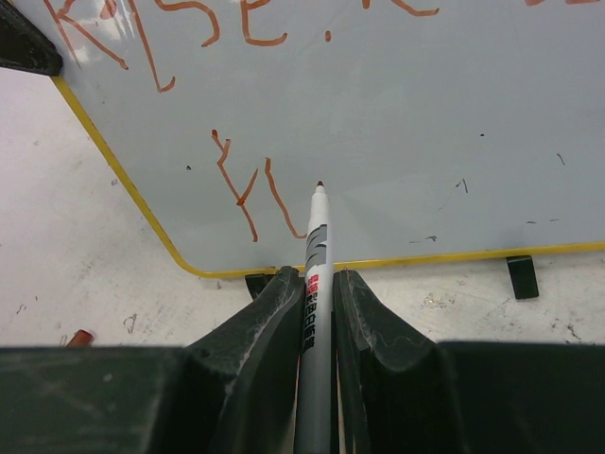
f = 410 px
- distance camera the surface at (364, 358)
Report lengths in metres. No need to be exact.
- 0.07 metres
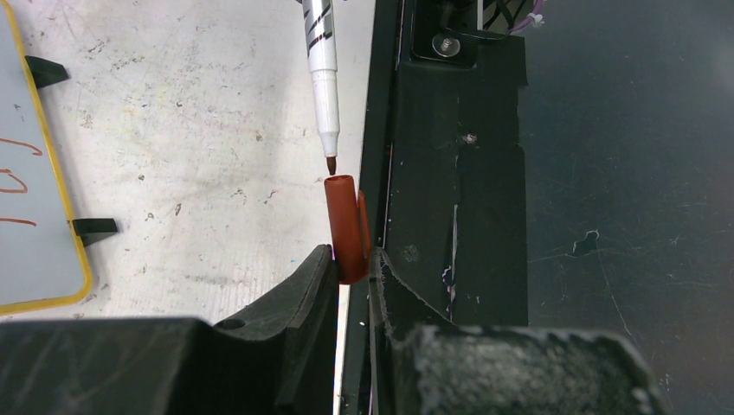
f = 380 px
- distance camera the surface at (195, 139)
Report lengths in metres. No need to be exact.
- 0.34 metres
